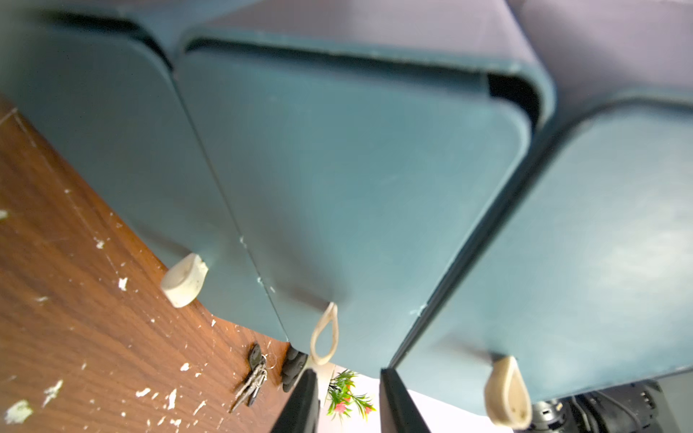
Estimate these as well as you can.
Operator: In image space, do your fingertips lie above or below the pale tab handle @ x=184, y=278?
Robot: Below.
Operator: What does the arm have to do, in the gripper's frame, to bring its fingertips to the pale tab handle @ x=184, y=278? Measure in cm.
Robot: Left: 7.6 cm, then up: 2.0 cm, then forward: 3.1 cm.
